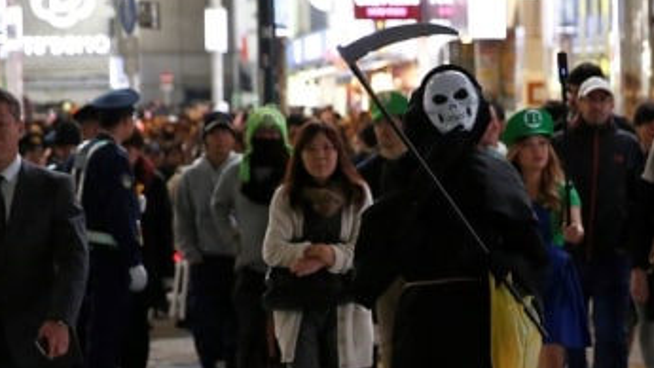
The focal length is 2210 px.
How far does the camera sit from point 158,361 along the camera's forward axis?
64.3ft

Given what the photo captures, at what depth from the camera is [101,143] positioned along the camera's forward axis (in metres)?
14.4

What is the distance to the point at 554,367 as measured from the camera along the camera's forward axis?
12.1 metres

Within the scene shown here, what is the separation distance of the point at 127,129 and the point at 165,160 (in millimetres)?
14550

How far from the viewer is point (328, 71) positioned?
255 feet

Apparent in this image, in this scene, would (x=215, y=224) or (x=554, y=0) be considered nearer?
(x=215, y=224)

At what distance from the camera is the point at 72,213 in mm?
9045

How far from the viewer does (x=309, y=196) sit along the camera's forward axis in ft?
37.0

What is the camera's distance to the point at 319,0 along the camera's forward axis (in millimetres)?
52575

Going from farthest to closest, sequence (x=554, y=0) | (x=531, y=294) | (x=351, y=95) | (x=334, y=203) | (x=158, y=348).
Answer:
(x=351, y=95) > (x=554, y=0) > (x=158, y=348) > (x=334, y=203) > (x=531, y=294)

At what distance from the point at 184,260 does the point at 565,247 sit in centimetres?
423

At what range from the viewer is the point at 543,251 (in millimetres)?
8763

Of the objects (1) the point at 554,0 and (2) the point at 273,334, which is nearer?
(2) the point at 273,334

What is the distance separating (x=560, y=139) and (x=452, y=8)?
40.6m

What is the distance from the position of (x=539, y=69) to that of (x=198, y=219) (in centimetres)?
3200

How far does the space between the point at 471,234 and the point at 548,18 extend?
37.1 meters

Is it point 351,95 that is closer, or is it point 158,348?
point 158,348

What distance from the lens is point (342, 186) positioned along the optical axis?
11.3 metres

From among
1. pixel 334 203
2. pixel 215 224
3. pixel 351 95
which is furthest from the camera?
pixel 351 95

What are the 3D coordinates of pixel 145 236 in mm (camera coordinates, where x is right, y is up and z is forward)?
(-1342, -385, 16308)

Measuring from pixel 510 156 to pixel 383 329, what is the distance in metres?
1.91

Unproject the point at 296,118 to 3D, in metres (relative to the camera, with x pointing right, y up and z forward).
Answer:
(-0.31, 0.67, 22.69)

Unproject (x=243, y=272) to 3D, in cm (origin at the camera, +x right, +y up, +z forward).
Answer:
(-55, -58, 1450)
